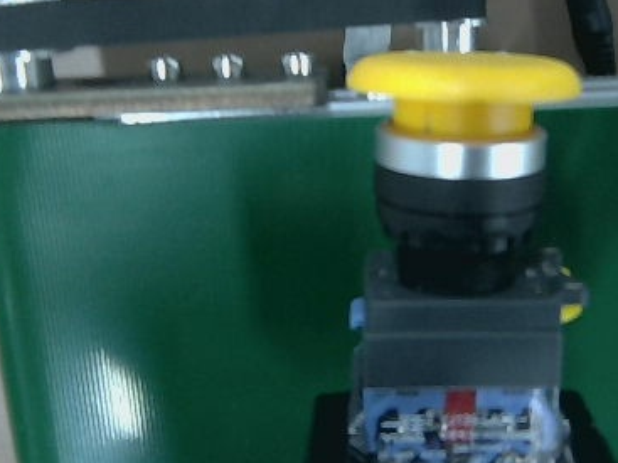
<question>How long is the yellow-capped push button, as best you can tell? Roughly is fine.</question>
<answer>3cm</answer>
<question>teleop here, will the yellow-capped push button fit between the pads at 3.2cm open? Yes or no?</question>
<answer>yes</answer>
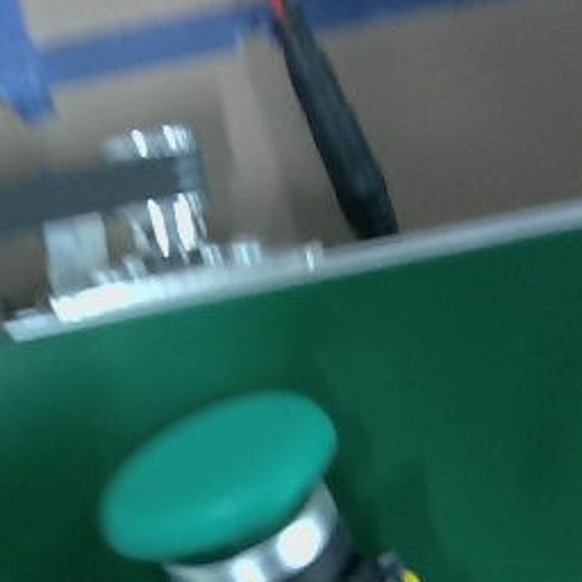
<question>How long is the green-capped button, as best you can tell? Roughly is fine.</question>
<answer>4cm</answer>
